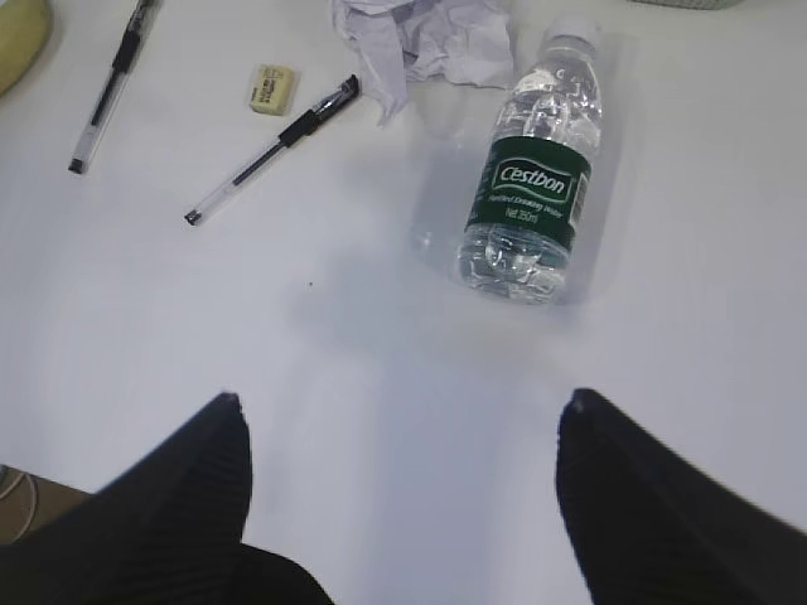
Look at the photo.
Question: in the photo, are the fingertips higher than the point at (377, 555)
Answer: Yep.

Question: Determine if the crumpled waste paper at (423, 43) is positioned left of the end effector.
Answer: Nope.

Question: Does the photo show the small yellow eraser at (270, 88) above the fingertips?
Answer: Yep.

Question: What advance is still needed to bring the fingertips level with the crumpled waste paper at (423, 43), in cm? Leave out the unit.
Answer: 35.0

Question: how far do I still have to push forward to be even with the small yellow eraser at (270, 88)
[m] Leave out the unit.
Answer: 0.344

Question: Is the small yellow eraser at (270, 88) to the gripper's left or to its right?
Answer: left

